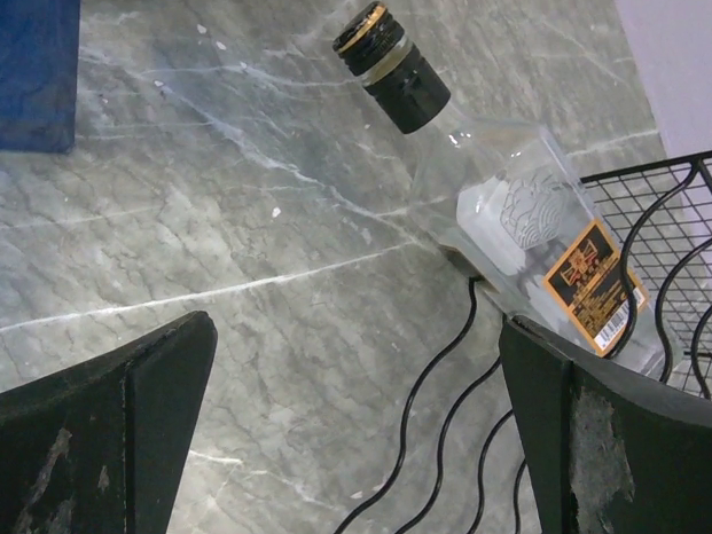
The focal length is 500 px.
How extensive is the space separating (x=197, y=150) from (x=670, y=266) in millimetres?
413

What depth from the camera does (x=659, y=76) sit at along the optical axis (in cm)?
41.5

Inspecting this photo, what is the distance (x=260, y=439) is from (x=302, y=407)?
0.026 metres

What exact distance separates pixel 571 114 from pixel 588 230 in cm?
16.9

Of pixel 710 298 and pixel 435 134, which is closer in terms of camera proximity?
pixel 435 134

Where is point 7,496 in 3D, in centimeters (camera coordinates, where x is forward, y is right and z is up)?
(6.9, -4.7, -3.1)

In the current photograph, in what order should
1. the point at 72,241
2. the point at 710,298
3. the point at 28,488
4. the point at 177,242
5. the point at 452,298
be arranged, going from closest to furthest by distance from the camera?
1. the point at 28,488
2. the point at 72,241
3. the point at 177,242
4. the point at 452,298
5. the point at 710,298

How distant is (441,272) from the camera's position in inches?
12.09

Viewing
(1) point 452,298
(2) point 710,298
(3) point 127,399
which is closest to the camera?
(3) point 127,399

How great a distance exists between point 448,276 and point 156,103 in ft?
0.616

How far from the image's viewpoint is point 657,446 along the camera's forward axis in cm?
6.6

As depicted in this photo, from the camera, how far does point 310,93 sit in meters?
0.266

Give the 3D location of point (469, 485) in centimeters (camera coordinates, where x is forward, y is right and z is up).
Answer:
(31.4, 7.2, -13.9)

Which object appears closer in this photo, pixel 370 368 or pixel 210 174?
pixel 210 174

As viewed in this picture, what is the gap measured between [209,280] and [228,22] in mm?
127

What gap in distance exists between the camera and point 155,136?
228 millimetres

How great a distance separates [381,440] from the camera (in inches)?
11.13

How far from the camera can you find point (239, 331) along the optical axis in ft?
0.803

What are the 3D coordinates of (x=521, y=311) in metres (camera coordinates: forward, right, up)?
(0.274, 0.092, -0.025)

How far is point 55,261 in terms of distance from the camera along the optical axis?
0.681ft

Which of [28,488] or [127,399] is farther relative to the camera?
[127,399]

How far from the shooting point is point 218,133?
242 millimetres

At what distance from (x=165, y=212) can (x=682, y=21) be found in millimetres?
416
